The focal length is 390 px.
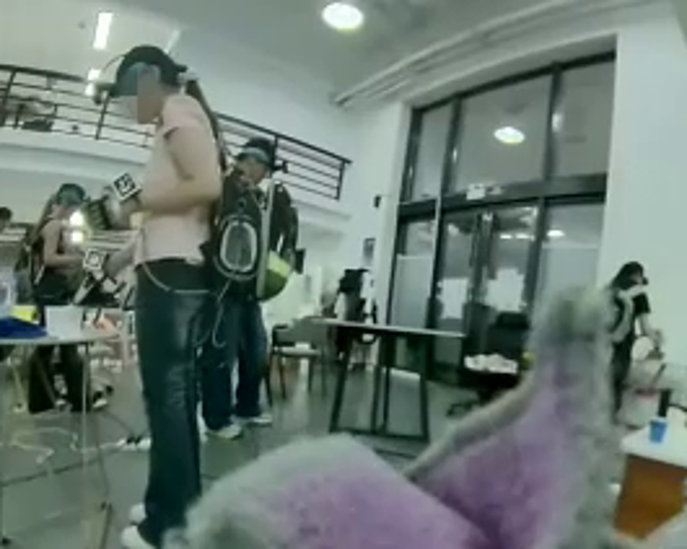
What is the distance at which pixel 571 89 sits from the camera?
4509 millimetres

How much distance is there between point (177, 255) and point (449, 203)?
16.324 ft

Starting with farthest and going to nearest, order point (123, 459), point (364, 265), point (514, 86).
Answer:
point (364, 265), point (514, 86), point (123, 459)

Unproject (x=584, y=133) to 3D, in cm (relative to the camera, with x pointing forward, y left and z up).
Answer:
(423.1, -268.4, 187.6)

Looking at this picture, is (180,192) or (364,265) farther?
(364,265)

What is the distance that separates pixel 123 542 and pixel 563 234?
184.10 inches

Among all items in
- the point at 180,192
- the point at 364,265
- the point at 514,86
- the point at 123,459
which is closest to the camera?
the point at 180,192

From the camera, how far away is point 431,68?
235.27 inches

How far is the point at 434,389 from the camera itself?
14.924 feet

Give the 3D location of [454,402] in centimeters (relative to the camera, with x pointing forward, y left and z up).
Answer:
(373.2, -109.8, -127.8)

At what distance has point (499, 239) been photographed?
4907 millimetres

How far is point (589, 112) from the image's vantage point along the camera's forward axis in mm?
4236

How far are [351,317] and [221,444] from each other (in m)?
3.737

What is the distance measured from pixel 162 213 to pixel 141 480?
1.240 m

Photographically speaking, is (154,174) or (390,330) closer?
(154,174)

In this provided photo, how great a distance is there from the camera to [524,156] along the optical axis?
4889 millimetres

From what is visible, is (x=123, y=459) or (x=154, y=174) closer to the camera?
(x=154, y=174)

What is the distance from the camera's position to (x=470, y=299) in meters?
5.062

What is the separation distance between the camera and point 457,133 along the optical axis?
596.0cm

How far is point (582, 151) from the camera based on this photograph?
165.65 inches

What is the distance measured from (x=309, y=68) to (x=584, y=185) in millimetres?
4952

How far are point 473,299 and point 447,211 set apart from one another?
143.5 cm

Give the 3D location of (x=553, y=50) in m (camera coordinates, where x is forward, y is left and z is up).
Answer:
(4.486, -2.345, 3.008)
